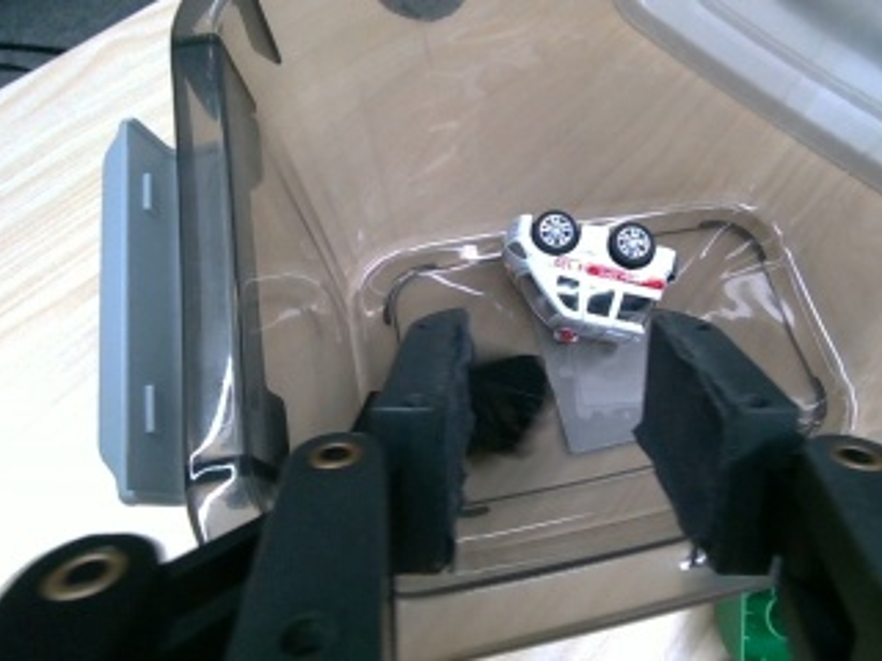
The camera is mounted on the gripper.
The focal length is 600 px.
To start with the rightmost of the two items in the image, which should the arm pick up, the grey latch at (139,406) or the white toy car at (593,271)?
The white toy car.
Reading the picture downward from its upper edge, which comes last, the grey latch at (139,406) or the white toy car at (593,271)?
The grey latch.
If the two were slid sideways, each keeping its distance from the camera, until they overlapped in the picture, which of the grey latch at (139,406) or the white toy car at (593,271) would be partly hidden?
The white toy car.
Which way does the grey latch at (139,406) slide in the picture if it's pulled away from the white toy car at (593,271), left or right?
Left.
If the screen darkens row by row starting at the top, which of the grey latch at (139,406) or the white toy car at (593,271) goes dark first?
The white toy car.
